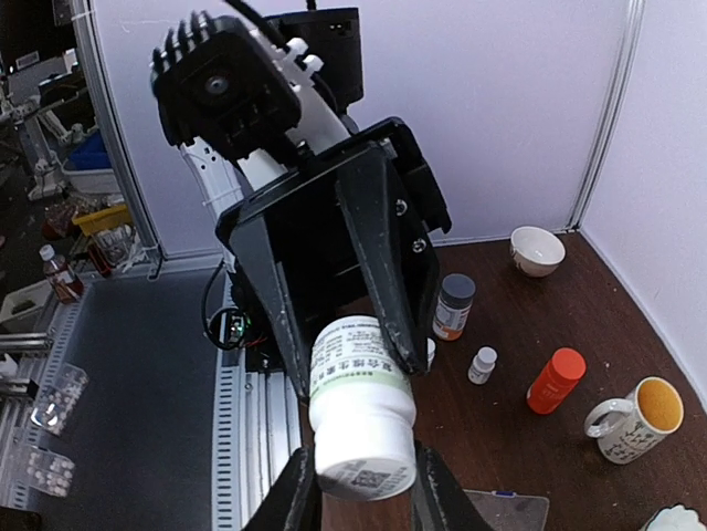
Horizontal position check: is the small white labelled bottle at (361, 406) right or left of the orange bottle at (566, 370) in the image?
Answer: Left.
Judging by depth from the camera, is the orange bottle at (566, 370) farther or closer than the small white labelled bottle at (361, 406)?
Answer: Farther.
